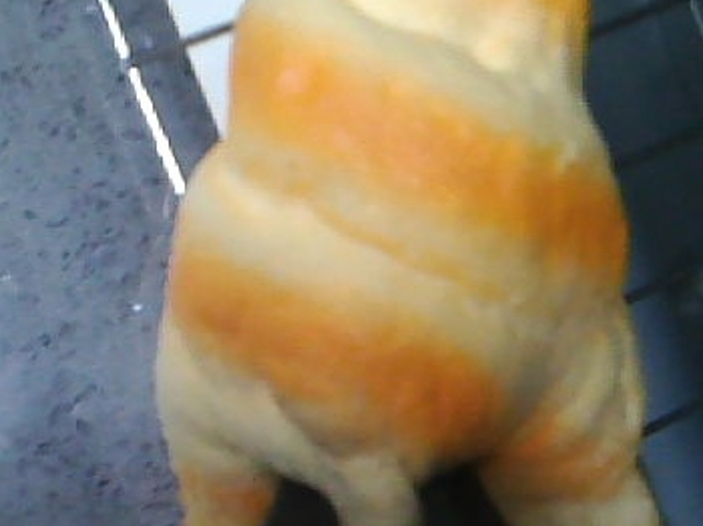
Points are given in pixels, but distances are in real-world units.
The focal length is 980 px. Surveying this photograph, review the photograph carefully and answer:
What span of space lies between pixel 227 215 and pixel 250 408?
2.0 centimetres

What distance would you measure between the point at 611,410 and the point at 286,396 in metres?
0.038

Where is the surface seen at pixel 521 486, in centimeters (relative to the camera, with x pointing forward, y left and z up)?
(10.8, -1.9, -2.5)

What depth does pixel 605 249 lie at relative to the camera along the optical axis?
0.351 feet

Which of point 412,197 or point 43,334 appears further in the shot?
point 43,334

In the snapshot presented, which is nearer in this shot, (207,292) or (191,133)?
(207,292)

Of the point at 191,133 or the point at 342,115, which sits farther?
the point at 191,133

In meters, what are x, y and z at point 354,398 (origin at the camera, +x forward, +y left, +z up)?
(0.094, 0.000, -0.013)

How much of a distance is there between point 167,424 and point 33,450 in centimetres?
11.5

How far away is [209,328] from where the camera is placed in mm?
103

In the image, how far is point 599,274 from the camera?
4.20 inches

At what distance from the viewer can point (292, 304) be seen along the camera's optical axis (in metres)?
0.097

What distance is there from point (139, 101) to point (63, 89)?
0.64 inches

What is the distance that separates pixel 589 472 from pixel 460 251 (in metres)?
0.032

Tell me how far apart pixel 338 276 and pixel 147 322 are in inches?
5.19

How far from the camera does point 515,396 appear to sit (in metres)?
0.100

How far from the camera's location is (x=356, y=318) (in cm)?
9.5

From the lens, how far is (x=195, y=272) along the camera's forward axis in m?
0.104

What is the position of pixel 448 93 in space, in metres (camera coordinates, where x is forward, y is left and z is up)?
(0.098, -0.010, 0.017)

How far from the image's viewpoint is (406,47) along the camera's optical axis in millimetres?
101

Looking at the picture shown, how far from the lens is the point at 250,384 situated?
0.100 metres
